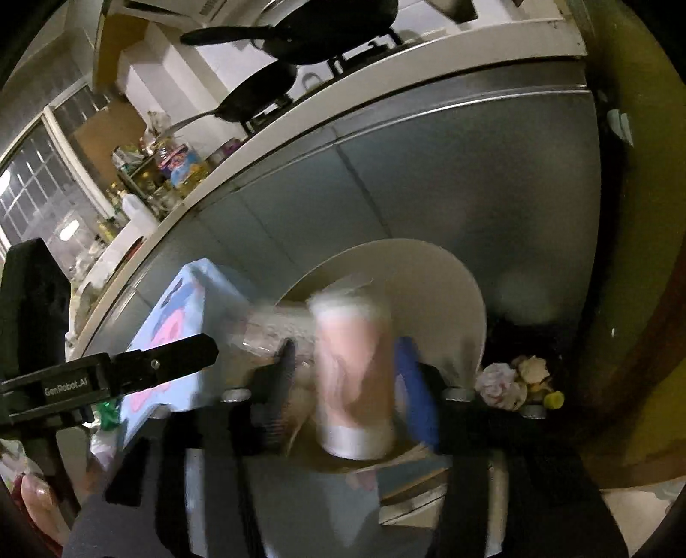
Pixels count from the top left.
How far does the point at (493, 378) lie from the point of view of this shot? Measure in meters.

0.451 m

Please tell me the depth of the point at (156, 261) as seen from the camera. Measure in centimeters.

78.6 cm

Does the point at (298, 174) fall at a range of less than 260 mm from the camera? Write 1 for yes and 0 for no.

0

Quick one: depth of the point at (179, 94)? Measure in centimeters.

89.5 cm

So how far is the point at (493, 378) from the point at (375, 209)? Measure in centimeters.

40.6 cm

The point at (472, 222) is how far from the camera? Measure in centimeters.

34.6 cm

